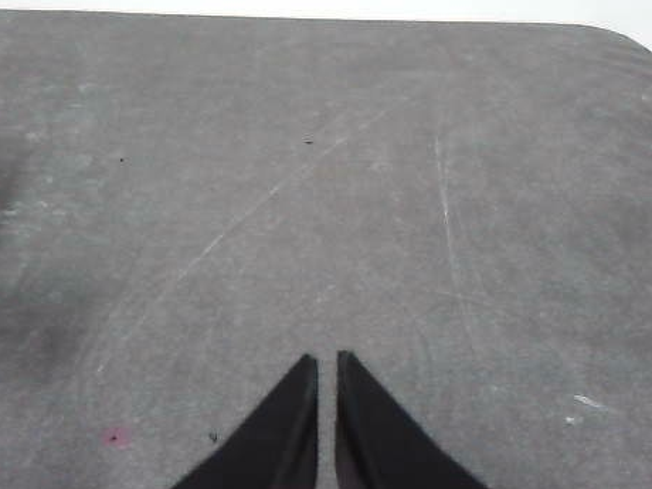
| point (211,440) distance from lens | 24.8 cm |
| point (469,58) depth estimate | 61.6 cm |
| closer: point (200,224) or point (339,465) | Point (339,465) |
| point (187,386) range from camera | 26.7 cm |
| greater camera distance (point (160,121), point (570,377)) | Point (160,121) |
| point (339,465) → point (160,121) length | 38.9 cm |
